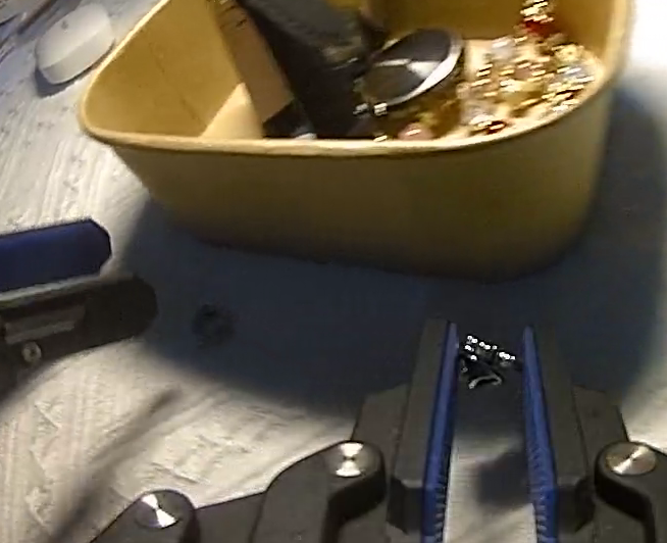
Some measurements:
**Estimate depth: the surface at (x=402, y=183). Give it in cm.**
13.1 cm

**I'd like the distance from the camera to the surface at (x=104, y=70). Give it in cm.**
19.5 cm

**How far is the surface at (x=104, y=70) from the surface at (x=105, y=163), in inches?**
2.9 in

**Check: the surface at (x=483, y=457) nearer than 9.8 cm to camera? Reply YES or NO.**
NO

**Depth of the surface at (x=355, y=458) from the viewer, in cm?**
8.5 cm

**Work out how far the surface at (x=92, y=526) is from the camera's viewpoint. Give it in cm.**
16.2 cm

